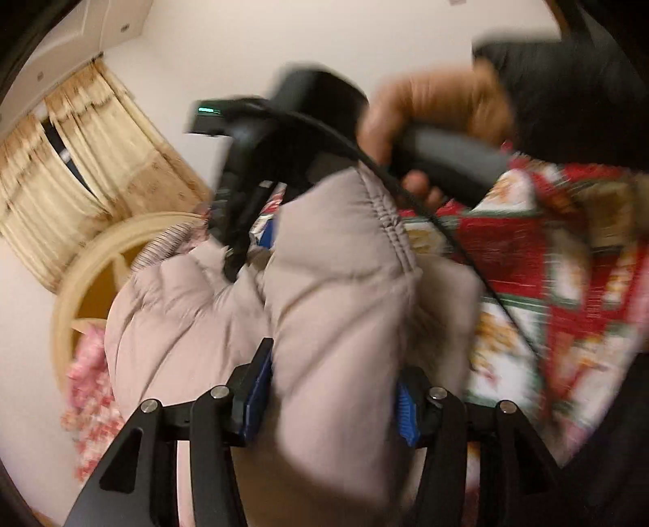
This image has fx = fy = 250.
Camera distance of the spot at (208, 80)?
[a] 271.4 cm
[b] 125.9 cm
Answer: [b]
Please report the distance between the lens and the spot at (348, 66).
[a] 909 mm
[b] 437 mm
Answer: [a]
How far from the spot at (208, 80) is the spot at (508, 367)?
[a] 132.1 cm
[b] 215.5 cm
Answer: [b]
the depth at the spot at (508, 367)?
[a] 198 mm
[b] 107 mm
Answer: [b]
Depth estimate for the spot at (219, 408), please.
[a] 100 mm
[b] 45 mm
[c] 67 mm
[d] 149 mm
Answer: [c]
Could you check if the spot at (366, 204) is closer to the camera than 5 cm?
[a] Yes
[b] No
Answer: [b]
